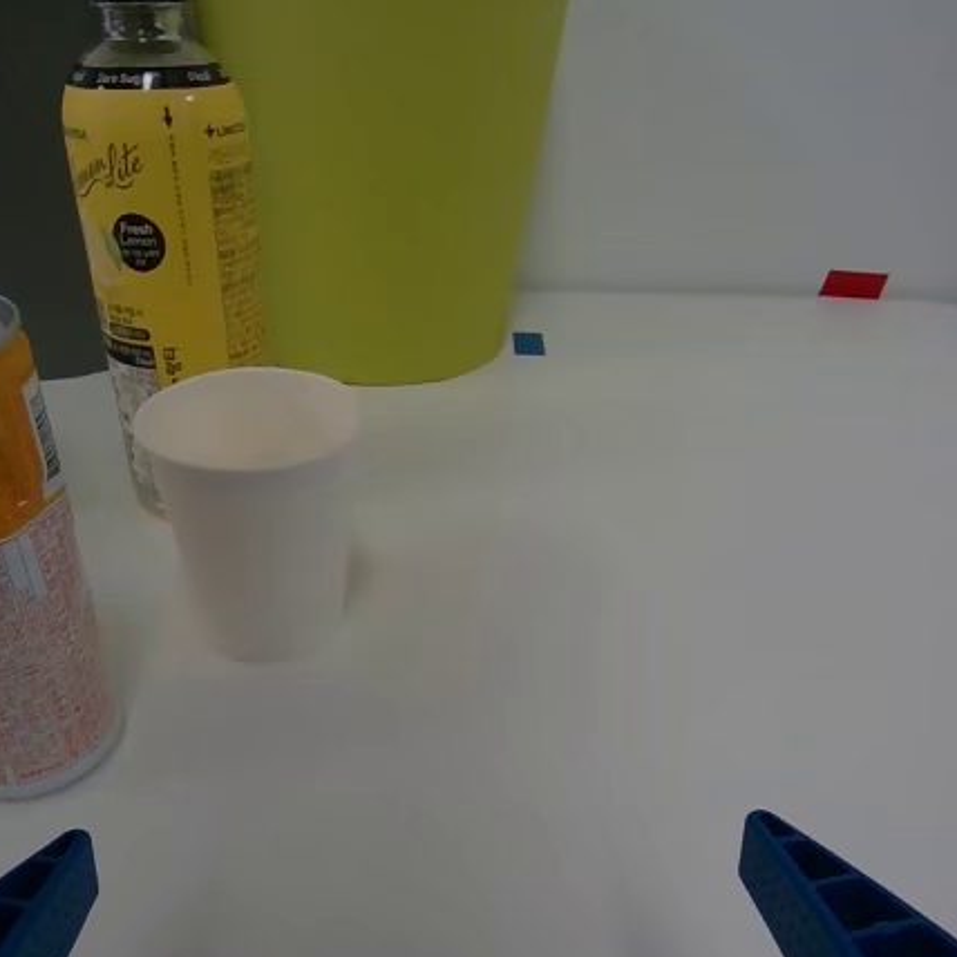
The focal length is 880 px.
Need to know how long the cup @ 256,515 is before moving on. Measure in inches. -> 3.9
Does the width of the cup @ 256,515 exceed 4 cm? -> Yes
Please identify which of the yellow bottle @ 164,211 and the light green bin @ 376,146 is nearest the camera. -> yellow bottle
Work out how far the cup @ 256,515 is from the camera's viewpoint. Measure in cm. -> 25.5
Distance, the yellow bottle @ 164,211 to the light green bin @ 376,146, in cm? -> 15.6
